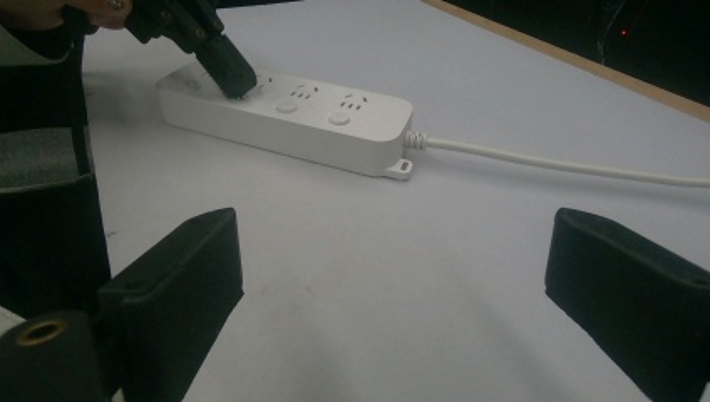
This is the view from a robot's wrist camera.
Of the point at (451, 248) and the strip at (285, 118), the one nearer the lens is the point at (451, 248).
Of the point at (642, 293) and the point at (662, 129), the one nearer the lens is the point at (642, 293).
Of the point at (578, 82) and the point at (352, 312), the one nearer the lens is the point at (352, 312).
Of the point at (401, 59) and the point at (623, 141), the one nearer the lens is the point at (623, 141).
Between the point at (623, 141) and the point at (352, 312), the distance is 294 millimeters.
